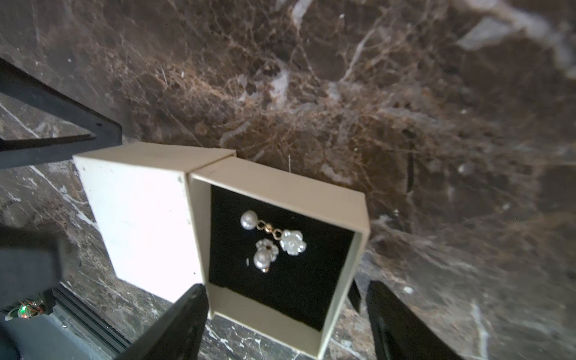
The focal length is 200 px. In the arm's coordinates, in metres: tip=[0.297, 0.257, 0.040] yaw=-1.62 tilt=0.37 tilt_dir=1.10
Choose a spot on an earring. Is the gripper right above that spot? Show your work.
Earring: pixel (291, 238)
Going straight down, the gripper lands at: (304, 254)
Offset right in the image: about 0.000 m
Offset up in the image: about 0.026 m
Image right, in the arm's axes = (cos(yaw), sin(yaw)) = (cos(-1.62), sin(-1.62)) = (-0.049, -0.999)
Image up, in the arm's axes = (-sin(yaw), cos(yaw)) = (0.999, -0.049)
Move = offset right * image right + offset up * image up = 0.000 * (-0.049, -0.999) + 0.026 * (0.999, -0.049) = (0.026, -0.001) m
Goal = tip + move = (0.297, 0.257) + (0.026, -0.001) = (0.323, 0.256) m
Length of the move = sqrt(0.026^2 + (-0.001)^2) = 0.026 m
Lined up (within 0.02 m)? 0.026 >= 0.02, so no
